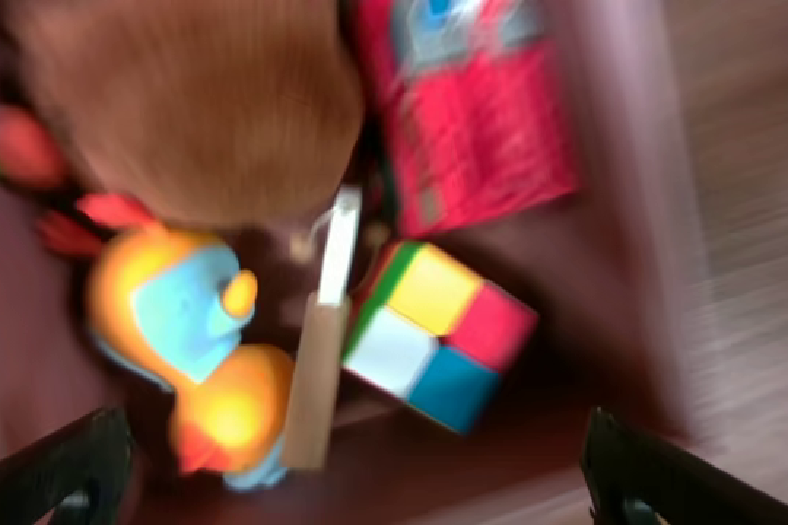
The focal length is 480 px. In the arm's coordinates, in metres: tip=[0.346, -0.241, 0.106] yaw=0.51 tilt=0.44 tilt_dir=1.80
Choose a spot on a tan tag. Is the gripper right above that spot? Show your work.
Tan tag: pixel (318, 365)
Where the gripper would land: (329, 358)
Gap right in the picture ≈ -0.004 m
Gap up in the picture ≈ -0.003 m
Picture right, in the arm's axes = (cos(yaw), sin(yaw)) = (cos(0.51), sin(0.51)) = (0.873, 0.488)
Picture up, in the arm's axes = (-sin(yaw), cos(yaw)) = (-0.488, 0.873)
Move = gap right × picture right + gap up × picture up = -0.004 × (0.873, 0.488) + (-0.003) × (-0.488, 0.873) = (-0.002, -0.005) m
Target = tip + move = (0.346, -0.241) + (-0.002, -0.005) = (0.344, -0.246) m
Length of the move = √((-0.002)² + (-0.005)²) = 0.005 m
Lined up (within 0.02 m)? 0.005 < 0.02, so yes
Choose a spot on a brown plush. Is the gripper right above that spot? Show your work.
Brown plush: pixel (181, 102)
Where the gripper would land: (329, 358)
Gap right in the picture ≈ -0.040 m
Gap up in the picture ≈ 0.073 m
Picture right, in the arm's axes = (cos(yaw), sin(yaw)) = (cos(0.51), sin(0.51)) = (0.873, 0.488)
Picture up, in the arm's axes = (-sin(yaw), cos(yaw)) = (-0.488, 0.873)
Move = gap right × picture right + gap up × picture up = -0.040 × (0.873, 0.488) + 0.073 × (-0.488, 0.873) = (-0.071, 0.044) m
Target = tip + move = (0.346, -0.241) + (-0.071, 0.044) = (0.275, -0.197) m
Length of the move = √((-0.071)² + 0.044²) = 0.084 m
Lined up (within 0.02 m)? 0.084 ≥ 0.02, so no
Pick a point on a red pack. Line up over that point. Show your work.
Red pack: pixel (474, 108)
Where the gripper would land: (329, 358)
Gap right in the picture ≈ 0.040 m
Gap up in the picture ≈ 0.077 m
Picture right, in the arm's axes = (cos(yaw), sin(yaw)) = (cos(0.51), sin(0.51)) = (0.873, 0.488)
Picture up, in the arm's axes = (-sin(yaw), cos(yaw)) = (-0.488, 0.873)
Move = gap right × picture right + gap up × picture up = 0.040 × (0.873, 0.488) + 0.077 × (-0.488, 0.873) = (-0.003, 0.087) m
Target = tip + move = (0.346, -0.241) + (-0.003, 0.087) = (0.343, -0.154) m
Length of the move = √((-0.003)² + 0.087²) = 0.087 m
Lined up before moving (within 0.02 m)? 0.087 ≥ 0.02, so no
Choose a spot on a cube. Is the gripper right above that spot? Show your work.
Cube: pixel (438, 334)
Where the gripper would land: (329, 358)
Gap right in the picture ≈ 0.037 m
Gap up in the picture ≈ 0.008 m
Picture right, in the arm's axes = (cos(yaw), sin(yaw)) = (cos(0.51), sin(0.51)) = (0.873, 0.488)
Picture up, in the arm's axes = (-sin(yaw), cos(yaw)) = (-0.488, 0.873)
Move = gap right × picture right + gap up × picture up = 0.037 × (0.873, 0.488) + 0.008 × (-0.488, 0.873) = (0.028, 0.025) m
Target = tip + move = (0.346, -0.241) + (0.028, 0.025) = (0.374, -0.216) m
Length of the move = √(0.028² + 0.025²) = 0.038 m
Lined up (within 0.02 m)? 0.038 ≥ 0.02, so no
